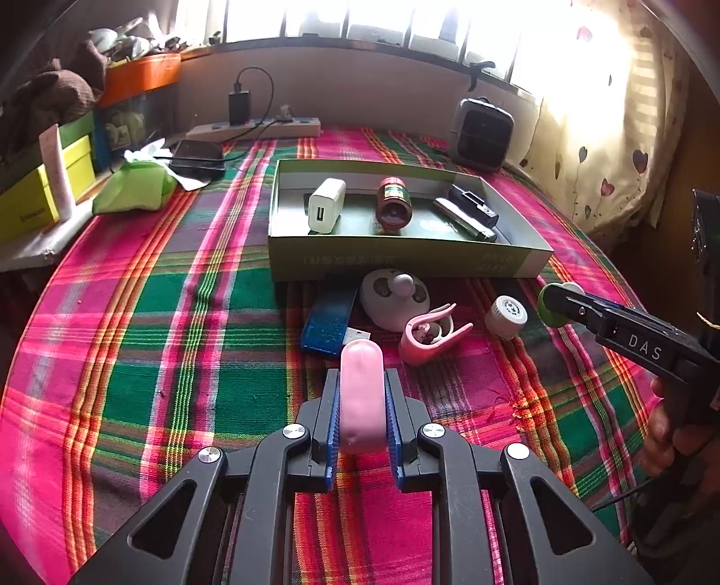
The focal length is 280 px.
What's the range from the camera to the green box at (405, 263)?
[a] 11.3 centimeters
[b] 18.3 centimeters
[b]

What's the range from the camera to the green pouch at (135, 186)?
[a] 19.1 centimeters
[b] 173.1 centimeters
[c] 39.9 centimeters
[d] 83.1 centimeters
[a]

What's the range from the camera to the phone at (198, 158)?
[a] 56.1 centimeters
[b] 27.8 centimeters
[b]

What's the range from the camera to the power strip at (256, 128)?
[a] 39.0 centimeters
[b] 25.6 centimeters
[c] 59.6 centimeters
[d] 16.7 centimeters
[a]

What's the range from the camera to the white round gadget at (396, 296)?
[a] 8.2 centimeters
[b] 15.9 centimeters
[b]

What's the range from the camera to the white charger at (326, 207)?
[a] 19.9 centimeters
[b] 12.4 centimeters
[a]

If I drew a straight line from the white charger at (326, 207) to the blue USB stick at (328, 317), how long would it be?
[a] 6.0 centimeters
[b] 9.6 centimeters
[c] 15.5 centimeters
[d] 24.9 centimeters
[b]

